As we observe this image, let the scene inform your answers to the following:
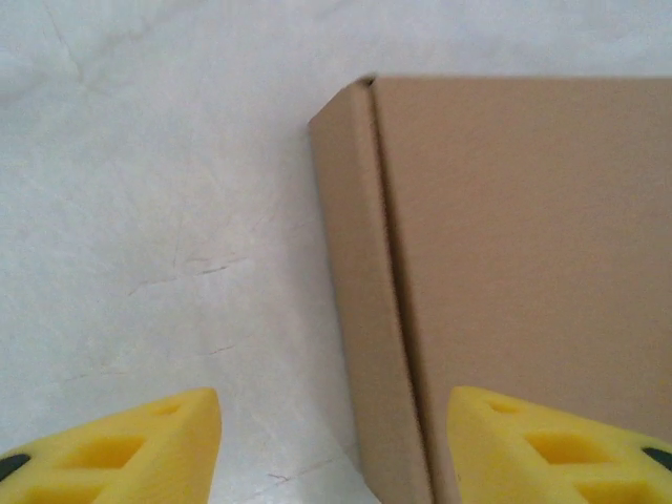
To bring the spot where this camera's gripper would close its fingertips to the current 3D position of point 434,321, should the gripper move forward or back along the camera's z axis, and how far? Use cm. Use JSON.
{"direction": "forward", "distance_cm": 2.6}

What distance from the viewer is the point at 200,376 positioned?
5.40 inches

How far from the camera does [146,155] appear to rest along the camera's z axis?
0.132 metres

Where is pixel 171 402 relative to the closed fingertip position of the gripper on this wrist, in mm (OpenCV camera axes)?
(-33, -5, -11)

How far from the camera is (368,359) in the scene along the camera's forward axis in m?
0.137

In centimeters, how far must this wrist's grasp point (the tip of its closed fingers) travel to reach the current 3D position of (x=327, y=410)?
6.6

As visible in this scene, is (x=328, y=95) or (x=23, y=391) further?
(x=328, y=95)

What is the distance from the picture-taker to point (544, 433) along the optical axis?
0.070 m

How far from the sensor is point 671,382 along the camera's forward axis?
0.158 metres

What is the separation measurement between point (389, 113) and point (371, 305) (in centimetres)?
5.7

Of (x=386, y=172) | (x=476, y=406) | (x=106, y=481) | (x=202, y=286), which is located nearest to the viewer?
(x=106, y=481)

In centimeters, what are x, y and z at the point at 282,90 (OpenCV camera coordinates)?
(-1.7, -6.0, 15.1)

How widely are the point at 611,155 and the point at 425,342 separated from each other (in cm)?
10.5

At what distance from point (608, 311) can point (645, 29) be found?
0.192 m

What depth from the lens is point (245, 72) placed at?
14.5cm

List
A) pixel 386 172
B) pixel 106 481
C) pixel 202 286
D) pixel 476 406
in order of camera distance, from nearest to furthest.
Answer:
1. pixel 106 481
2. pixel 476 406
3. pixel 386 172
4. pixel 202 286

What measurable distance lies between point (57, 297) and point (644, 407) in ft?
0.672

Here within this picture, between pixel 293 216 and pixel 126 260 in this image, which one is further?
pixel 293 216

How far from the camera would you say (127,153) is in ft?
0.427

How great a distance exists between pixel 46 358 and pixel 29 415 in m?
0.017

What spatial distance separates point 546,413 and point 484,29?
178mm

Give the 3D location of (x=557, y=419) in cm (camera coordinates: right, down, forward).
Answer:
(4.0, 2.9, 7.2)

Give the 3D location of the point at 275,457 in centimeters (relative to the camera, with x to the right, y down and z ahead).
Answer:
(-1.9, 7.3, 14.6)

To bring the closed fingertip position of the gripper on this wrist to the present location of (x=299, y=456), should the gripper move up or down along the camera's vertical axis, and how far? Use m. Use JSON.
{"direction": "down", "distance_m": 0.039}

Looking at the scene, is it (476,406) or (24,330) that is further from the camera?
(24,330)

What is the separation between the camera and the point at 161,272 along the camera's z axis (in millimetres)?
133

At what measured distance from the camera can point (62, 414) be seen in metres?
0.122
